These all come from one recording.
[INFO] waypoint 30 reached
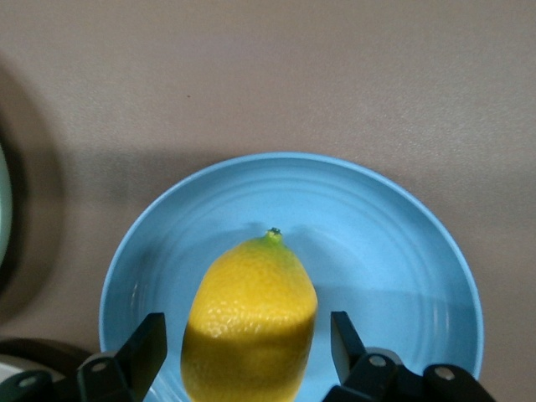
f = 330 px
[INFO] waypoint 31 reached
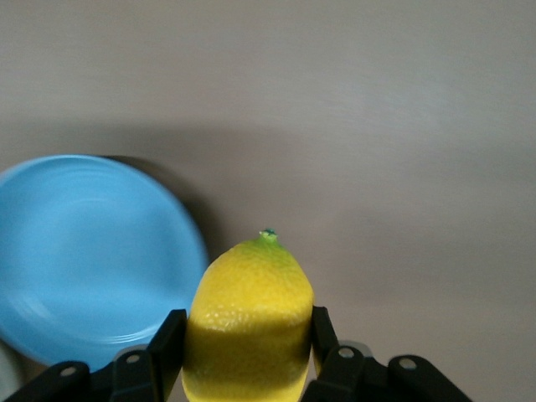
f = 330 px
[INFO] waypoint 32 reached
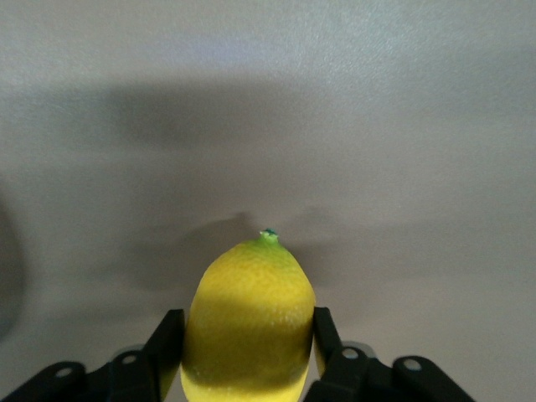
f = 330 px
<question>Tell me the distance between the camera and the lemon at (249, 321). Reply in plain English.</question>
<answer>The range from the camera to the lemon at (249, 321) is 12.9 cm.</answer>
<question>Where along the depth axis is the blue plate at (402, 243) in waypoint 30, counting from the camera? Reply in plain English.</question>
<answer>Relative to the camera, the blue plate at (402, 243) in waypoint 30 sits at a depth of 16.8 cm.</answer>
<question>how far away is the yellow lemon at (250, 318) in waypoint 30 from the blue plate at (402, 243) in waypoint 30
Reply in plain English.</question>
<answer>The Euclidean distance from the blue plate at (402, 243) in waypoint 30 to the yellow lemon at (250, 318) in waypoint 30 measures 8.9 cm.</answer>
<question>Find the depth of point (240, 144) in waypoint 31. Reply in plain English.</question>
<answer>The z-distance from the camera to point (240, 144) in waypoint 31 is 26.6 cm.</answer>
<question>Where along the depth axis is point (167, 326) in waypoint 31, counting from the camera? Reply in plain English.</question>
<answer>The distance between the lens and point (167, 326) in waypoint 31 is 13.7 cm.</answer>
